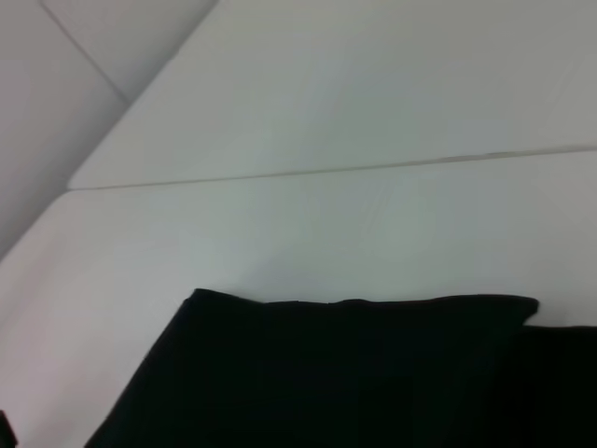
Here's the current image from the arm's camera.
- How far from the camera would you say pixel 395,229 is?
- 14.4 in
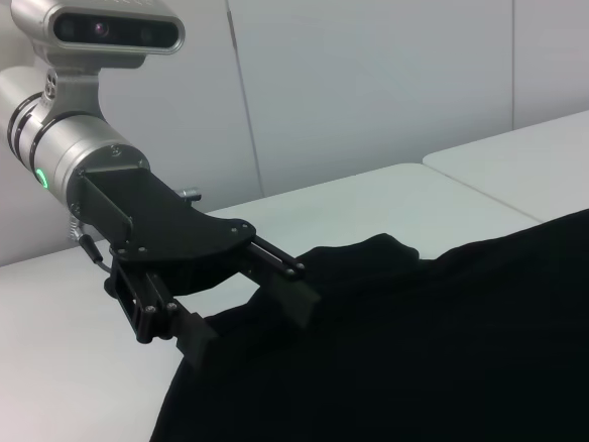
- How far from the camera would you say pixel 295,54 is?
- 31.8 in
